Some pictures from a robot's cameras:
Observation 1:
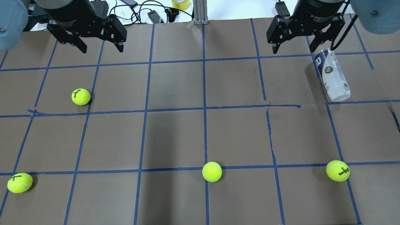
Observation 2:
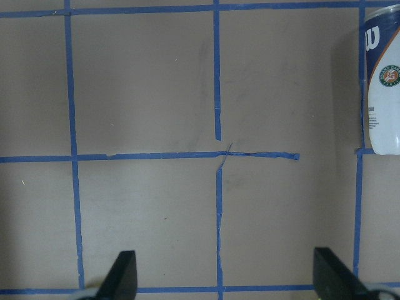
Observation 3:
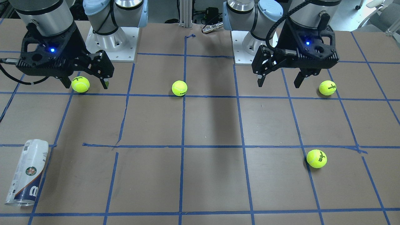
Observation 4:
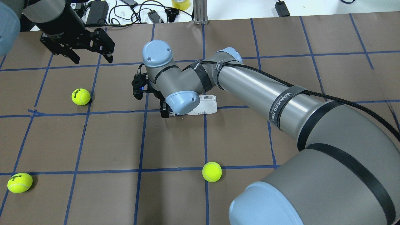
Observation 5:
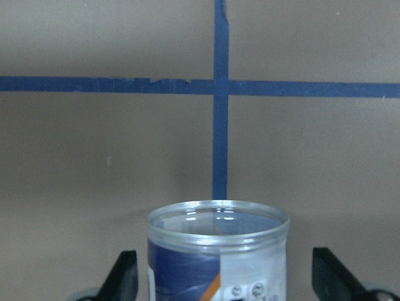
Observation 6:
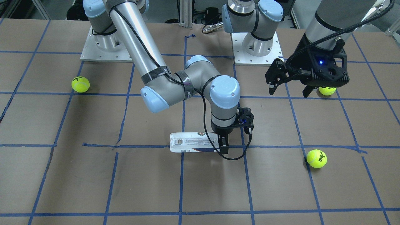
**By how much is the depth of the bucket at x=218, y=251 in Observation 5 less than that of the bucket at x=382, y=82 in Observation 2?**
30.0 cm

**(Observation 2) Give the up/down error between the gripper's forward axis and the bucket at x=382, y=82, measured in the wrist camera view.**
13.0 cm up

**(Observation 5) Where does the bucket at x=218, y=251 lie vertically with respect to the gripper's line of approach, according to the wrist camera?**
1.9 cm up

